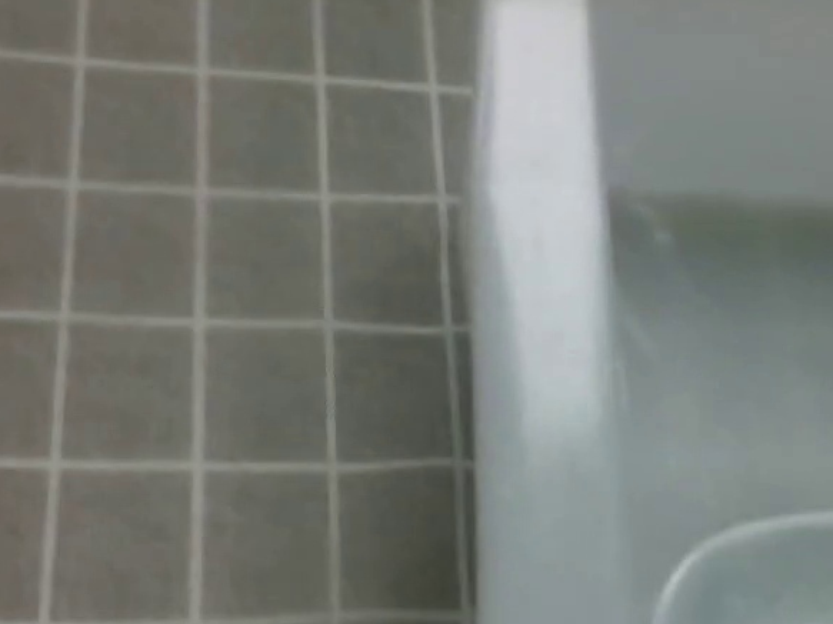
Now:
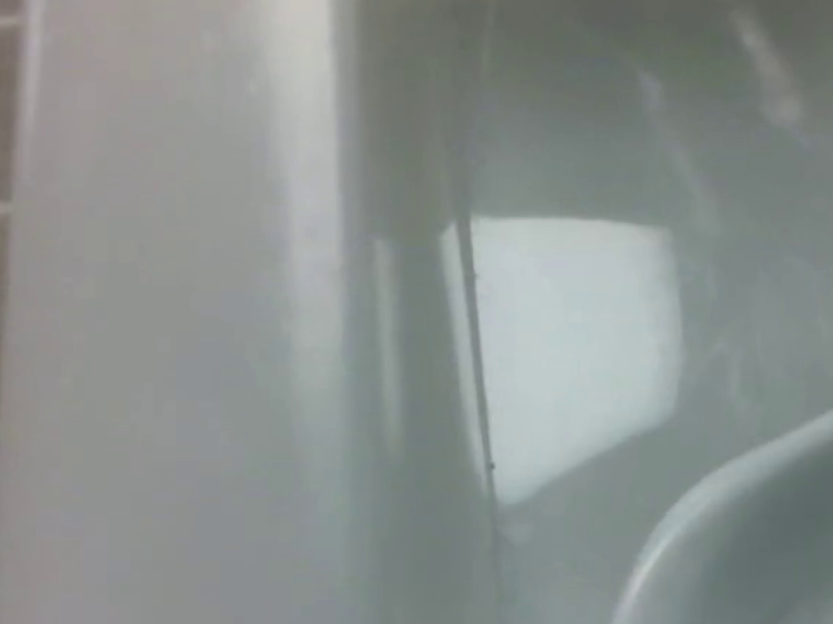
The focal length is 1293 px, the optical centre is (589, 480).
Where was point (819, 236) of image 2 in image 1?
[759, 380]
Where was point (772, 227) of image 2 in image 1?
[731, 372]
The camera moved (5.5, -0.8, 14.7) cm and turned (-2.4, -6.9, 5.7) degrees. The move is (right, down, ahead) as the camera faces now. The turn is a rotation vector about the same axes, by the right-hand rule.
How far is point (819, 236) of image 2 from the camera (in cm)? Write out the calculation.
Same point in image 1: (759, 380)
Lens distortion: small
Corrected for the turn = (759, 380) rotated by (2.4, 6.9, -5.7) degrees = (908, 298)
Parallax in x = 908 - 819 = 89 px
Pixels from centre = 908 - 589 = 319 px
Depth = (focal length · move right - pixels from centre · move ahead) / parallax = (1293 · 5.5 - 319 · 14.7) / 89 = (7111.5 - 4689.3) / 89 = 2422.2 / 89 = 27.2 cm
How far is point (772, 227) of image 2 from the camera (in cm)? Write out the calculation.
Same point in image 1: (731, 372)
Lens distortion: small
Corrected for the turn = (731, 372) rotated by (2.4, 6.9, -5.7) degrees = (878, 293)
Parallax in x = 878 - 772 = 106 px
Pixels from centre = 878 - 589 = 289 px
Depth = (focal length · move right - pixels from centre · move ahead) / parallax = (1293 · 5.5 - 289 · 14.7) / 106 = (7111.5 - 4248.3) / 106 = 2863.2 / 106 = 27.0 cm
